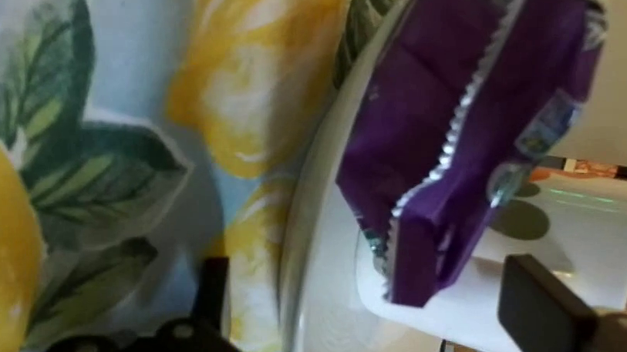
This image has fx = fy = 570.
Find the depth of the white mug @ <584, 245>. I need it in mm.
205 mm
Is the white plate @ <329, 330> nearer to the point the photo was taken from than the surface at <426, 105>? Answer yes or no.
No
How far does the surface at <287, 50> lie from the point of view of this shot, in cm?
17.2 cm
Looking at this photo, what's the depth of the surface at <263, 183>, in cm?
17.5 cm
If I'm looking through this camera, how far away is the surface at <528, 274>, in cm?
14.8 cm
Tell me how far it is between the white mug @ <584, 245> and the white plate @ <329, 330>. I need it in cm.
9.9 cm
